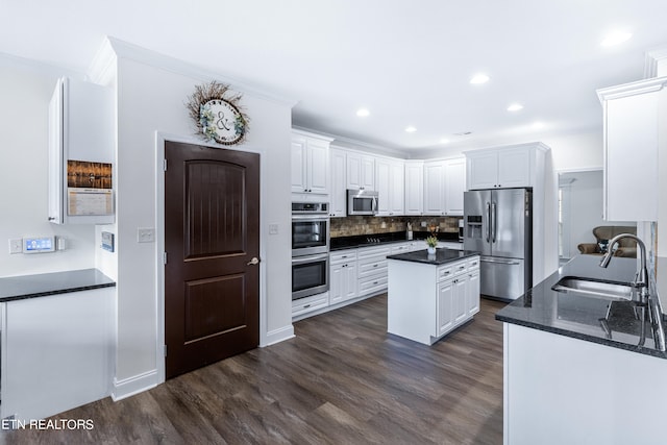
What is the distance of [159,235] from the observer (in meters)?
2.72

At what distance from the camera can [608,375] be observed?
4.57ft

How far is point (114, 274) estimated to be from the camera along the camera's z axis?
2611mm

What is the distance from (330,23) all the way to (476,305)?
369cm

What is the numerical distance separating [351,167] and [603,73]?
320 cm

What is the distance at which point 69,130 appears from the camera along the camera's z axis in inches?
94.3

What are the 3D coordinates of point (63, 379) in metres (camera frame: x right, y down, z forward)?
(-1.97, 1.15, 2.37)

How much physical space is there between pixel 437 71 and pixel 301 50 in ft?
4.16

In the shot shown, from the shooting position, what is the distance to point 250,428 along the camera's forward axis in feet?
7.14

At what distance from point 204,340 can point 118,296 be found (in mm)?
850

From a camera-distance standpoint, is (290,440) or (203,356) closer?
(290,440)

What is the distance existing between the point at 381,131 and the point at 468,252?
2.41 meters

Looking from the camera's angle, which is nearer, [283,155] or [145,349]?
[145,349]

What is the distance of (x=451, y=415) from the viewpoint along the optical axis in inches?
90.6

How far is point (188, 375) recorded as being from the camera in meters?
2.86

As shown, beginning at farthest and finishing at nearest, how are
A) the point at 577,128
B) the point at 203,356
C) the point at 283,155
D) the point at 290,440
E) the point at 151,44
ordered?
the point at 577,128 → the point at 283,155 → the point at 203,356 → the point at 151,44 → the point at 290,440

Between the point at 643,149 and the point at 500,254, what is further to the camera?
the point at 500,254

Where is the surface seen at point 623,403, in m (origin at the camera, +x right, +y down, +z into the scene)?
(1.21, 0.76, 1.36)

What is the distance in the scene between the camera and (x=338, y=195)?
16.5 ft

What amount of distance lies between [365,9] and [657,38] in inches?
87.2

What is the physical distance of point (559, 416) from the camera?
151 centimetres

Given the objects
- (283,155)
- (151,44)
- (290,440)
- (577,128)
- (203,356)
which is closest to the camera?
(290,440)

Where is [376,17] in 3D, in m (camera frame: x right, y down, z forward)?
(0.29, -1.36, 2.16)
